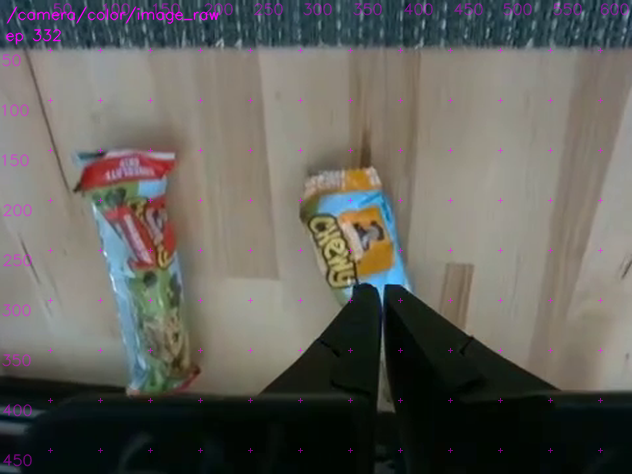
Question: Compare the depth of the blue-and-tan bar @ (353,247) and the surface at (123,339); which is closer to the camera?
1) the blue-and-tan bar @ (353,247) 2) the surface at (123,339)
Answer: 1) the blue-and-tan bar @ (353,247)

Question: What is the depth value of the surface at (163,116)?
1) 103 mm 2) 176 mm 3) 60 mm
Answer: 2) 176 mm

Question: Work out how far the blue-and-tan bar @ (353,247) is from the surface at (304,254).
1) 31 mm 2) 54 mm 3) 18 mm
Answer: 1) 31 mm

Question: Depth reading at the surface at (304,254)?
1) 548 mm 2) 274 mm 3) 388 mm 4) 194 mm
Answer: 4) 194 mm

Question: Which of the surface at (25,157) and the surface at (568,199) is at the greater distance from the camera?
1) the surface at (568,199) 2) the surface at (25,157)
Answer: 2) the surface at (25,157)

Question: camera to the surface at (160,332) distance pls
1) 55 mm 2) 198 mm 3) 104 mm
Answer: 2) 198 mm

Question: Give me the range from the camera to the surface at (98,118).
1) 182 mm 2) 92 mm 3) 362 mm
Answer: 1) 182 mm

